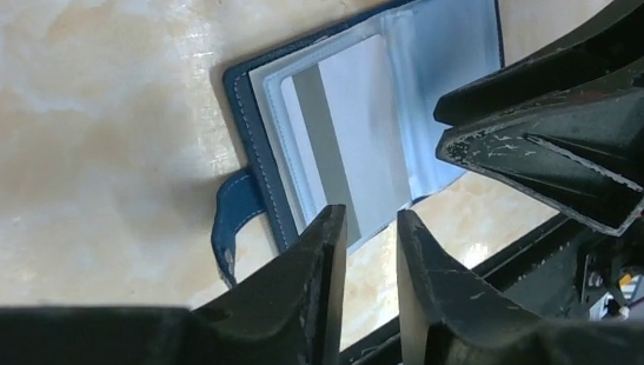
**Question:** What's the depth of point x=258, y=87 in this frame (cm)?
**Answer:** 18.3 centimeters

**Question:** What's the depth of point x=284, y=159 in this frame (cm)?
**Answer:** 19.7 centimeters

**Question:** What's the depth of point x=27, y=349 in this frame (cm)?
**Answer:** 3.4 centimeters

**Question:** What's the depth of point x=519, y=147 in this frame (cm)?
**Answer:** 19.5 centimeters

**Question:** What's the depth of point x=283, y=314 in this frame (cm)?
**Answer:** 7.7 centimeters

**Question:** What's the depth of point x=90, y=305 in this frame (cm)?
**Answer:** 18.3 centimeters

